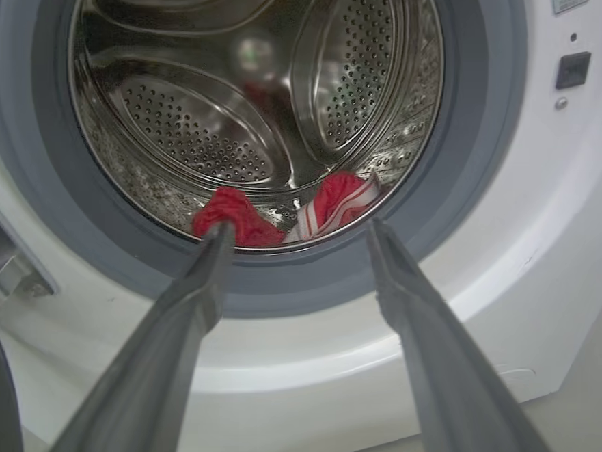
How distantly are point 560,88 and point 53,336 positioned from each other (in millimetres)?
431

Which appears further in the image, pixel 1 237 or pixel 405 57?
pixel 405 57

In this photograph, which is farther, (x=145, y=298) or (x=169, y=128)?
(x=169, y=128)

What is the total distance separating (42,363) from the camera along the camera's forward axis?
0.920ft

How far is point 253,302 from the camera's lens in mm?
304

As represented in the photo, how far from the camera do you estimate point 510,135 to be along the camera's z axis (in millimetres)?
247

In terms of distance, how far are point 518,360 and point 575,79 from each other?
317mm

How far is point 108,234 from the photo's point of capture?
0.820 feet

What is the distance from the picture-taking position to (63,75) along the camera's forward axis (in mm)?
237

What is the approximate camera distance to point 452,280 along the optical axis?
1.063 feet

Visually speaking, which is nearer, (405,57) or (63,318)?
(63,318)

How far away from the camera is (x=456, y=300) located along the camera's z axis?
332 mm

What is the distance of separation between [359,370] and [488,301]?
0.474ft

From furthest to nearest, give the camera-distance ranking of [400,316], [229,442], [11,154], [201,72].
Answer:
[201,72]
[229,442]
[11,154]
[400,316]

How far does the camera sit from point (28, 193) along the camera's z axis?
8.52 inches

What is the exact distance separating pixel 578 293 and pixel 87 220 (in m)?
0.448

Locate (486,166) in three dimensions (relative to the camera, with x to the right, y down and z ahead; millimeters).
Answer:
(141, -45, 253)

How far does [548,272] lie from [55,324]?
0.431 m

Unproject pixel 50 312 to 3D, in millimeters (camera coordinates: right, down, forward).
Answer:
(-201, 69, 273)

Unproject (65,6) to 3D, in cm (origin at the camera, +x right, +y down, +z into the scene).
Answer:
(-15.4, -14.3, 21.1)

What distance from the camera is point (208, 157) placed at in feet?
2.063

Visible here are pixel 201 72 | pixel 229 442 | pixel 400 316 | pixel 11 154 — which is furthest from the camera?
pixel 201 72

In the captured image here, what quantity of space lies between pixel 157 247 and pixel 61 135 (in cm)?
11.4
